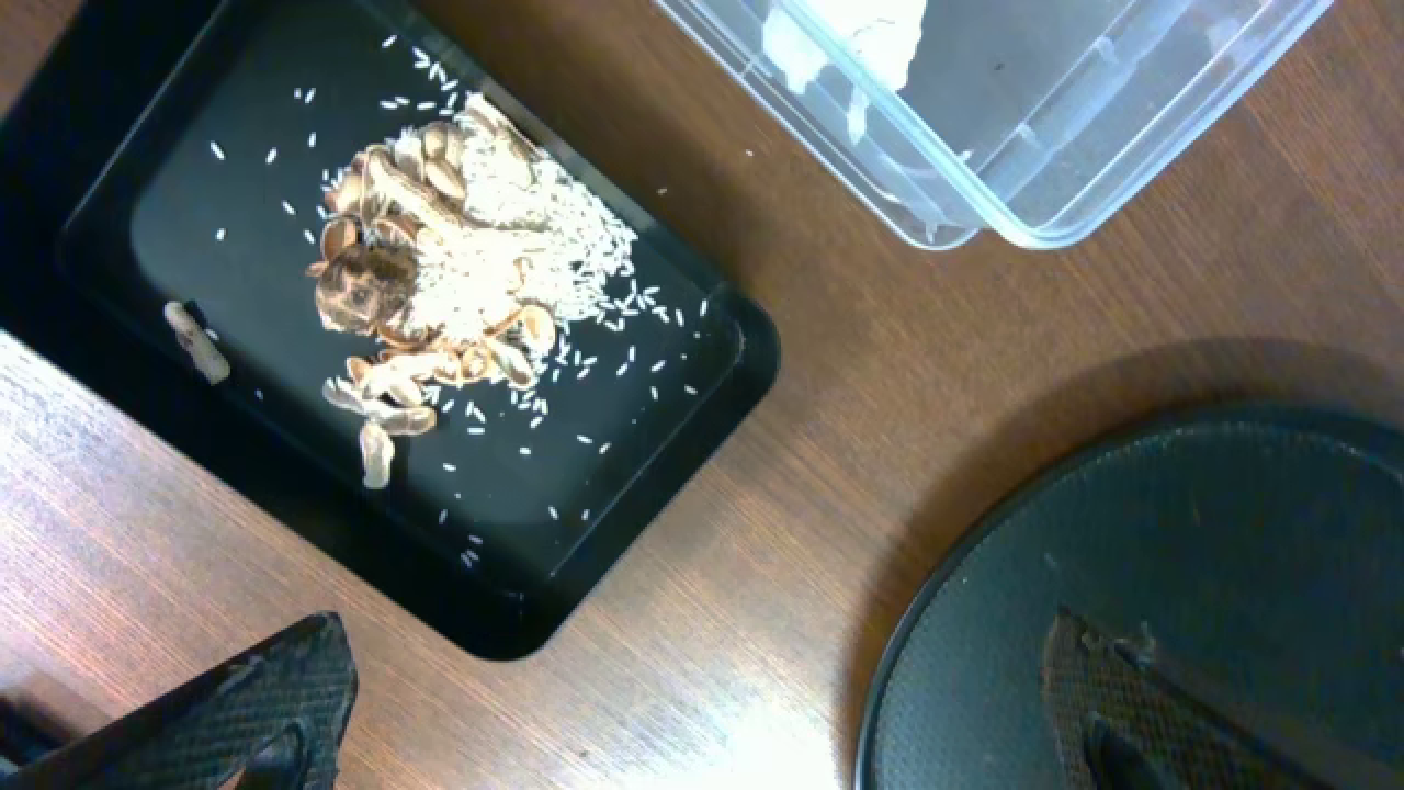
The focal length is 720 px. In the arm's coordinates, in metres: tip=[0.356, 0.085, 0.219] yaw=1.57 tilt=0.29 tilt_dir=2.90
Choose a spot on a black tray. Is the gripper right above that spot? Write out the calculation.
Black tray: at (123, 194)
Where the gripper would land: (667, 384)
Error right in the picture: about -0.222 m
Error up in the picture: about 0.081 m
Picture right, in the arm's axes = (cos(yaw), sin(yaw)) = (cos(1.57), sin(1.57)) = (0.001, 1.000)
Picture up, in the arm's axes = (-sin(yaw), cos(yaw)) = (-1.000, 0.001)
Move = error right * picture right + error up * picture up = -0.222 * (0.001, 1.000) + 0.081 * (-1.000, 0.001) = (-0.081, -0.222) m
Goal = tip + move = (0.356, 0.085) + (-0.081, -0.222) = (0.275, -0.137) m
Length of the move = sqrt((-0.081)^2 + (-0.222)^2) = 0.236 m
Lined up (within 0.02 m)? 0.236 >= 0.02, so no
